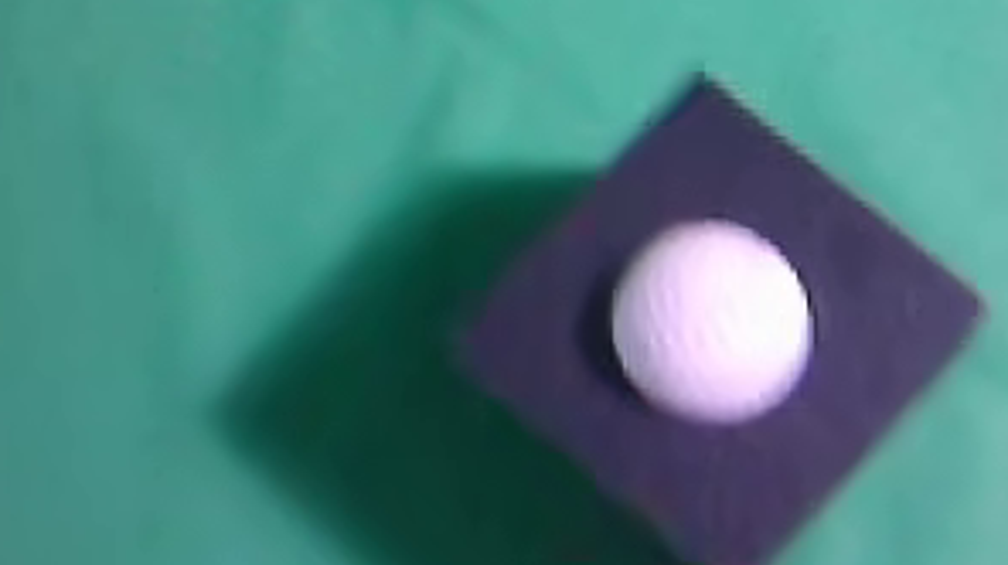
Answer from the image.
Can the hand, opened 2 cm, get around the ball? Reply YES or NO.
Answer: NO
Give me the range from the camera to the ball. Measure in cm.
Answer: approximately 35.8 cm
